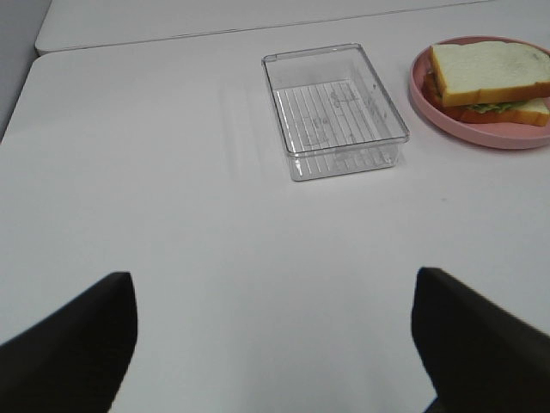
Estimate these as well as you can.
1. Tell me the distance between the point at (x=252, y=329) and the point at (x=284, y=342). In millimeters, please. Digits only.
29
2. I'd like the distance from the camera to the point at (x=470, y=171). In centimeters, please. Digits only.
47.9
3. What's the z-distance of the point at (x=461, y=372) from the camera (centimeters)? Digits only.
9.6
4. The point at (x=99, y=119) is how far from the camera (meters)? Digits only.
0.562
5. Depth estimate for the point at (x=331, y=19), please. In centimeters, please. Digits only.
70.9
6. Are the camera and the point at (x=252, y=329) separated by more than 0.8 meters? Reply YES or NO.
NO
